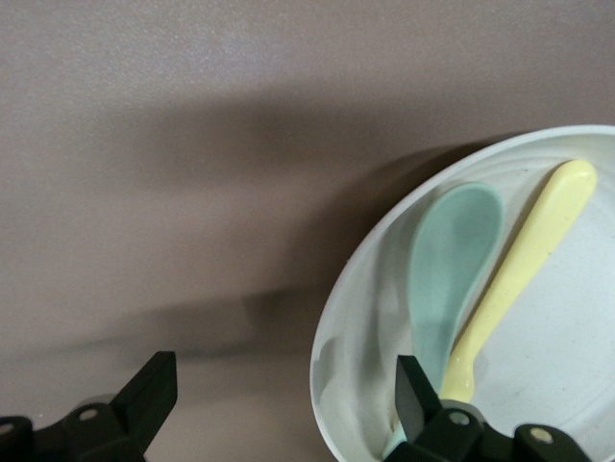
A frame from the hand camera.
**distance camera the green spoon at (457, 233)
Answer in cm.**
Maybe 15.3 cm.

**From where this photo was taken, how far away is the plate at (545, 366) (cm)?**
20.2 cm.

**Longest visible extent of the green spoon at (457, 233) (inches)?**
3.0 in.

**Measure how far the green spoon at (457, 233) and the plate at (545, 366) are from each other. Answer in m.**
I get 0.111 m.

